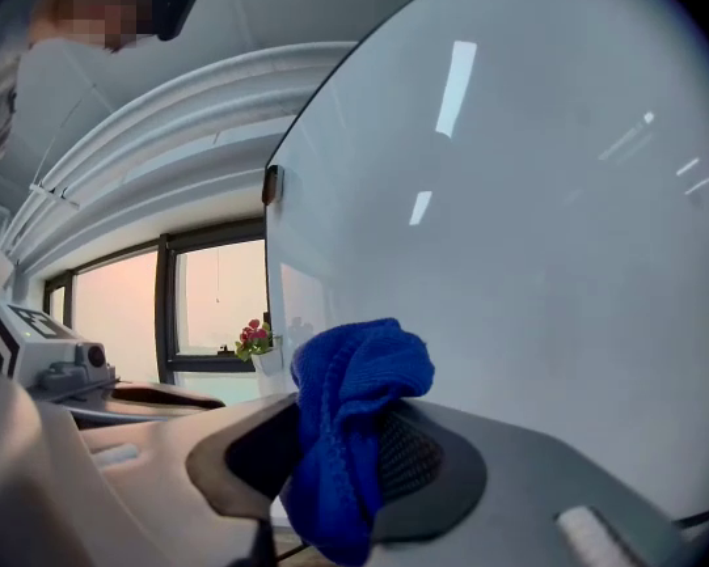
The point at (215, 249) lies at roughly 44 inches from the camera.
Of the point at (265, 193) and the point at (477, 334), the camera is farther from the point at (265, 193).
In this photo, of the point at (160, 304) and the point at (406, 316), the one closer to the camera is the point at (406, 316).
From where the picture was taken, the point at (231, 339) is about 42 inches away.
The point at (232, 265) sits 44 inches from the camera.
In the real scene, the point at (265, 193) and the point at (232, 265) are separated by 30 inches, point to point.
The straight-line distance between the point at (477, 334) and the point at (231, 339) is 51 inches.
Between the point at (406, 316) and the point at (215, 249), the distance is 52 inches.
